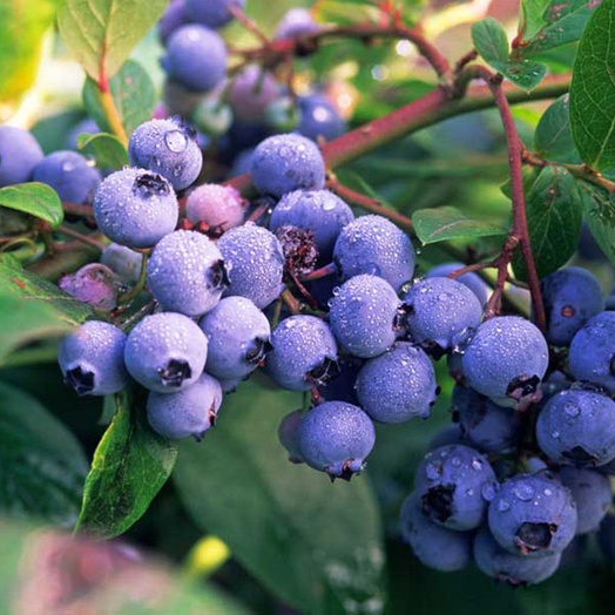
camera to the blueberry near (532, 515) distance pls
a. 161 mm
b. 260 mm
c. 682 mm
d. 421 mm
b.
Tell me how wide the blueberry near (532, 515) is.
15 mm.
